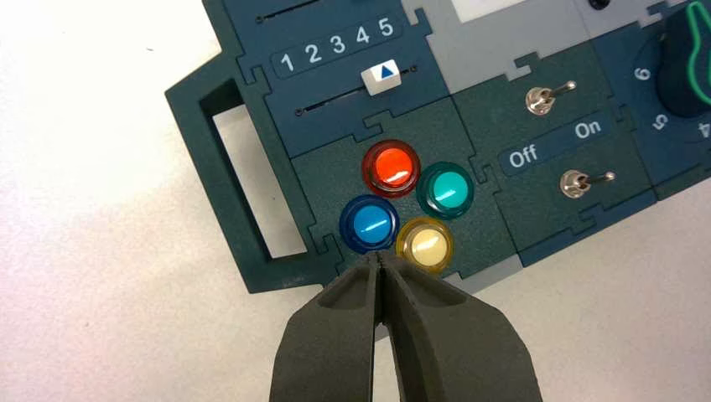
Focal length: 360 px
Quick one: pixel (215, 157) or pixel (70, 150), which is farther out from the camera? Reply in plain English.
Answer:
Pixel (70, 150) is the farther one.
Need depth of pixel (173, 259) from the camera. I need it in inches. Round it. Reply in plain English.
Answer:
11 in from the camera.
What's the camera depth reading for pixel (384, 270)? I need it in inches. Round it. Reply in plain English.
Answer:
Looks like 5 in.
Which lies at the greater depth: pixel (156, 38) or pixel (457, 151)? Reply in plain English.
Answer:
My answer is pixel (156, 38).
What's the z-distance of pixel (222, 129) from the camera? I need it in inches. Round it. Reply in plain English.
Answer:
It's 11 in away.
